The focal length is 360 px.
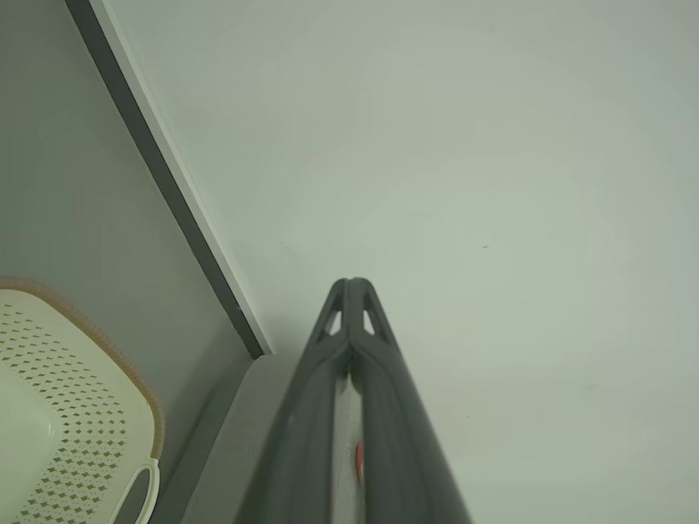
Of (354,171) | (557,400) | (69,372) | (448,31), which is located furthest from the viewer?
(557,400)

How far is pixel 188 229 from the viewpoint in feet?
2.23

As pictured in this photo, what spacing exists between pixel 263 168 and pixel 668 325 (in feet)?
2.54

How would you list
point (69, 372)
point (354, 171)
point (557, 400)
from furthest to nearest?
point (557, 400) > point (354, 171) > point (69, 372)

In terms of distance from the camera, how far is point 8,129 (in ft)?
1.41

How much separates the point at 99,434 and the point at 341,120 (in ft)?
1.81

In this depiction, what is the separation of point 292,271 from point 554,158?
1.620ft

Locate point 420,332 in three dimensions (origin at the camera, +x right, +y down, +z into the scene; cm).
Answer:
(15.4, 15.2, 74.7)

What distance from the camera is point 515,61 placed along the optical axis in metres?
0.48

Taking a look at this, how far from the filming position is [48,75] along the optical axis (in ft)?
1.60

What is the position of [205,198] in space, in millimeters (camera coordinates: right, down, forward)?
(-263, -118, 646)

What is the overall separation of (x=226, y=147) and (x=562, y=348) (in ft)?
2.43

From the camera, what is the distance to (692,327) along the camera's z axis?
60.3 centimetres

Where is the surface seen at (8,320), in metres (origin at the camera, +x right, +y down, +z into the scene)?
(-0.318, 0.054, 0.309)

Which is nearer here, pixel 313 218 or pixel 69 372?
pixel 69 372

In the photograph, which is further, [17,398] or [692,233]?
[692,233]

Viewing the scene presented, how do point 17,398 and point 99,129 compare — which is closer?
point 17,398

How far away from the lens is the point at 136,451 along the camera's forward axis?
0.41 m

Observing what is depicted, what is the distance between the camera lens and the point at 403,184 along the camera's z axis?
23.94 inches

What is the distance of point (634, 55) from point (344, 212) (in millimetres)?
456

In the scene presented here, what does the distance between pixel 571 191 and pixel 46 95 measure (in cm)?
77.9

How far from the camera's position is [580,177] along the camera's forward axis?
1.689ft

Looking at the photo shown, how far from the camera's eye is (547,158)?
0.52 metres
